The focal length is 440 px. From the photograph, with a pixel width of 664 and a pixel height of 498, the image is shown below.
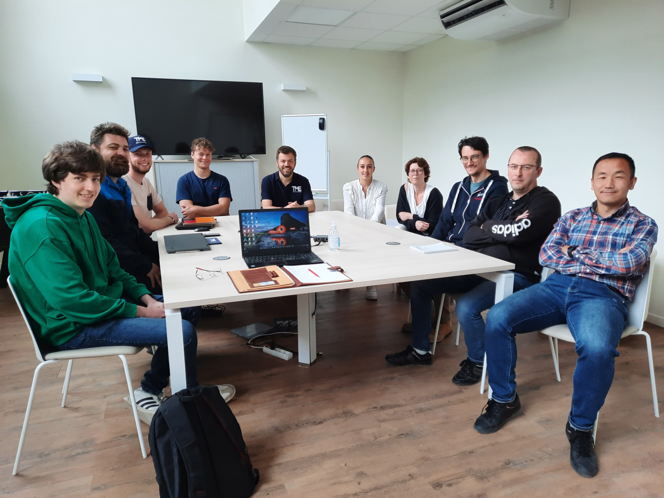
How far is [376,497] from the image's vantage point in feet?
5.10

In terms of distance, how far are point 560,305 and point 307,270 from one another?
1158 millimetres

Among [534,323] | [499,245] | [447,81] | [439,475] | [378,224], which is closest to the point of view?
[439,475]

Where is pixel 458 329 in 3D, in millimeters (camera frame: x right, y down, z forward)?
(817, 517, 2799)

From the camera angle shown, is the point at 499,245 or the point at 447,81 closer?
the point at 499,245

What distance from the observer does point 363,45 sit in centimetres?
581

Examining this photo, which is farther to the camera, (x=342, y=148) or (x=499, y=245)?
(x=342, y=148)

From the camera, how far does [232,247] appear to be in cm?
247

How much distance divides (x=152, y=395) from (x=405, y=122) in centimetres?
538

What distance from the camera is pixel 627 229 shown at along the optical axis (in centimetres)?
195

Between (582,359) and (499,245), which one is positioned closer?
(582,359)

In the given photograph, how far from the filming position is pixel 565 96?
3797 mm

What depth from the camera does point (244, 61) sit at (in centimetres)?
547

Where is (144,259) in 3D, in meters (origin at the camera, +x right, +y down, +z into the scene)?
(-1.09, 0.06, 2.53)

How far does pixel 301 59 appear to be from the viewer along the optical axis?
575 centimetres

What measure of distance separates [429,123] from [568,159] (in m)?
2.33

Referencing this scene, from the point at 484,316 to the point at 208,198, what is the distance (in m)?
2.49

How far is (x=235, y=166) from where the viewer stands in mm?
5367

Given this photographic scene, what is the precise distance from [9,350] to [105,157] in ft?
4.74

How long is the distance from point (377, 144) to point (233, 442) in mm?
5392

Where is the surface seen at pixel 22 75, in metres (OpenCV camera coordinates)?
(-3.30, -1.84, 4.63)

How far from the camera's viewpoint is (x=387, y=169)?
6492mm

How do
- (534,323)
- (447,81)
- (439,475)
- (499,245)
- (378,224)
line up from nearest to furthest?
(439,475), (534,323), (499,245), (378,224), (447,81)
